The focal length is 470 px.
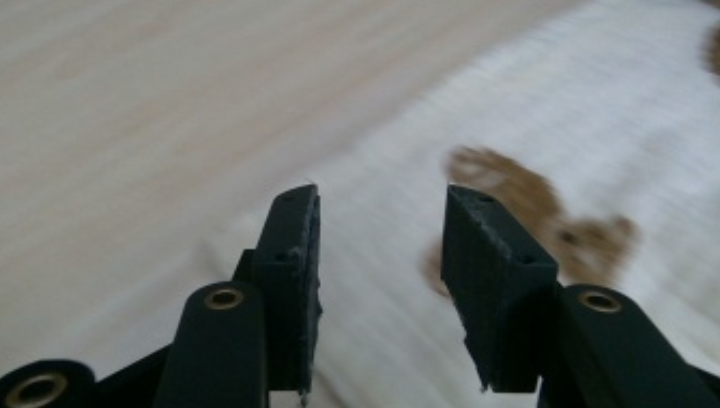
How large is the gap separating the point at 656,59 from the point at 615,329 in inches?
8.17

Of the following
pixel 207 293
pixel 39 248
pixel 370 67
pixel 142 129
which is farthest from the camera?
pixel 370 67

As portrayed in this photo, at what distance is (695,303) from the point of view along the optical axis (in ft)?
0.552

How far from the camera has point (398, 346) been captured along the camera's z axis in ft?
0.510

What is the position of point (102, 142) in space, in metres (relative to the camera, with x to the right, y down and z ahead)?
(-0.106, -0.025, 0.186)

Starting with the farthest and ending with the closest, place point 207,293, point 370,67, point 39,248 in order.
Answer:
1. point 370,67
2. point 39,248
3. point 207,293

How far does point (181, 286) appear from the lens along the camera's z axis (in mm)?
161

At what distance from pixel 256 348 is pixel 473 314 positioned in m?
0.045

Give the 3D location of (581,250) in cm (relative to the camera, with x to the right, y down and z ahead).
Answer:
(8.1, 1.7, 17.5)

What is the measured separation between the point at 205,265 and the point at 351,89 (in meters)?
0.098

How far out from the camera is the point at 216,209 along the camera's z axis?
0.175m

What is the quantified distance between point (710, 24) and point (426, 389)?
0.231 meters

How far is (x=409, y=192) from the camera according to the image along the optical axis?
0.183 m

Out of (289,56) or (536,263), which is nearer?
(536,263)

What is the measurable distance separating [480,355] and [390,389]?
0.071 meters

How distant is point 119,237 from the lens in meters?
0.168

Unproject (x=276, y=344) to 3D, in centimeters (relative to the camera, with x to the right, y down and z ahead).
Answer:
(-1.4, 2.4, 7.9)

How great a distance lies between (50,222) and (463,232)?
0.510ft

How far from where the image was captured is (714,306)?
168 millimetres

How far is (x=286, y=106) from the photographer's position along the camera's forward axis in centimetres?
20.0

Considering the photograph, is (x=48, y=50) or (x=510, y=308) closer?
(x=510, y=308)

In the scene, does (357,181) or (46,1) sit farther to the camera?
(46,1)

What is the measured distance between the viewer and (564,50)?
8.80 inches
